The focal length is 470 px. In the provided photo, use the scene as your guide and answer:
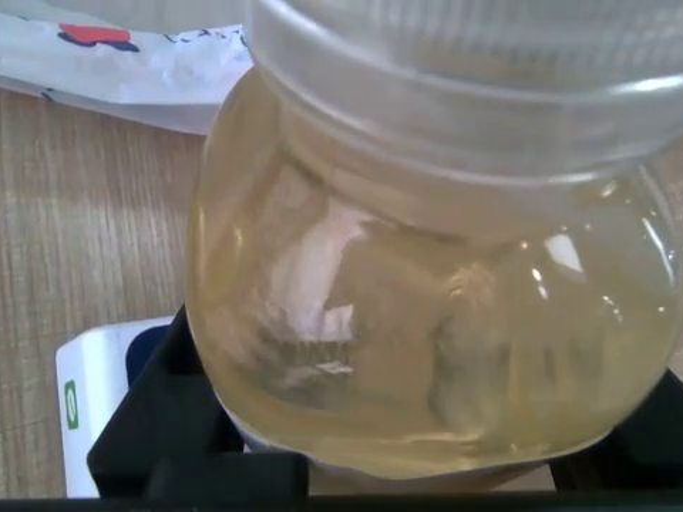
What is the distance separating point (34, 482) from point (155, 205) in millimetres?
135

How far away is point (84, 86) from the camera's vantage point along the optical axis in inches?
7.28

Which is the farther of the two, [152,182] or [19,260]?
[152,182]

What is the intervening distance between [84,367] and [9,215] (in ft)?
0.29

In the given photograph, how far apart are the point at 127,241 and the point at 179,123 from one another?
0.07 metres

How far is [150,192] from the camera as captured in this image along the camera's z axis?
0.25 m

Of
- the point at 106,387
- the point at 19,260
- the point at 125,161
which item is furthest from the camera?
the point at 125,161

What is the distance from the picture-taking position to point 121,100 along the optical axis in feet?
0.63

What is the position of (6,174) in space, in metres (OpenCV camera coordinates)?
(-0.151, -0.037, 0.207)

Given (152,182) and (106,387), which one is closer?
(106,387)

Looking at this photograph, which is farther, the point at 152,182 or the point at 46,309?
the point at 152,182

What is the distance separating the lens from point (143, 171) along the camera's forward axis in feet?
0.81

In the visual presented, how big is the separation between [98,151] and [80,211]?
0.04 m

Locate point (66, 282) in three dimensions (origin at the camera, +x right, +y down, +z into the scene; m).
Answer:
(-0.124, 0.012, 0.208)

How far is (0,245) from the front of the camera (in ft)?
0.65

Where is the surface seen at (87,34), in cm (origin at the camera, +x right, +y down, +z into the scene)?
(-10.4, -9.1, 18.9)

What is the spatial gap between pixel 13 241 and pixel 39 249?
1.0 centimetres

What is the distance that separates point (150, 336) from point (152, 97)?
0.10 metres

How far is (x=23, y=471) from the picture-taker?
0.18 metres

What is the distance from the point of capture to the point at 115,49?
0.19m

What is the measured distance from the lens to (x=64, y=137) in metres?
0.23

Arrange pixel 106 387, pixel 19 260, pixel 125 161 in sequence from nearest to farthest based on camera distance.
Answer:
pixel 106 387, pixel 19 260, pixel 125 161

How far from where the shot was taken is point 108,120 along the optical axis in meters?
0.24
